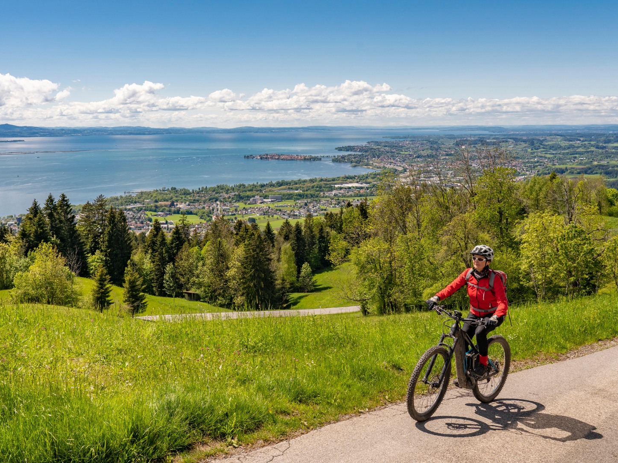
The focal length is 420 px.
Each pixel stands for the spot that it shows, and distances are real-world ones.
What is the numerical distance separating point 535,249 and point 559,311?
15.3 m

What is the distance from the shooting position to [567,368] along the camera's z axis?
7578mm

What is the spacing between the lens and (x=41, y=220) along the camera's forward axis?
60522 mm

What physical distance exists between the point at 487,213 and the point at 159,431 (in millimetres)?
30634

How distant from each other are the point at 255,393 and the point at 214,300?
5384 cm

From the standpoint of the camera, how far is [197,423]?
4.73 meters

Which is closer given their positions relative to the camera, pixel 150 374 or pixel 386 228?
pixel 150 374

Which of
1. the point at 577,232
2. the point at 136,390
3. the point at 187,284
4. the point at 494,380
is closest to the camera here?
the point at 136,390

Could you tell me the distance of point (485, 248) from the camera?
6.06 metres

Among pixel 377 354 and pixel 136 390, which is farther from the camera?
pixel 377 354

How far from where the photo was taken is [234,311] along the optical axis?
33.9ft

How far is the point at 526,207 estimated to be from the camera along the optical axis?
48.4m

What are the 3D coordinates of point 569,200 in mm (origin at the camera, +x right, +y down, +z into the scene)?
(29965, -3577, 51120)

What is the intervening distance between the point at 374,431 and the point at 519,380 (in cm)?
320

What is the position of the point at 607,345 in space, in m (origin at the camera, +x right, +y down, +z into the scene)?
(6.17, 2.37, 9.23)

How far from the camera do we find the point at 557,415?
5704 mm

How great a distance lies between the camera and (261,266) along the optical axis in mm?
47050

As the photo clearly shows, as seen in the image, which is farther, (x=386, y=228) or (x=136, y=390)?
(x=386, y=228)

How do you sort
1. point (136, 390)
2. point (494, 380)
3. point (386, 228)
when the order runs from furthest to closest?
point (386, 228)
point (494, 380)
point (136, 390)

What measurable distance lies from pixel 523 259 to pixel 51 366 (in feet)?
84.2

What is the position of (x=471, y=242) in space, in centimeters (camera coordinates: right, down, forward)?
(1131, 75, 3041)

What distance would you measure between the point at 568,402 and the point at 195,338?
5.84m

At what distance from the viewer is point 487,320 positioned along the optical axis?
5.71 m
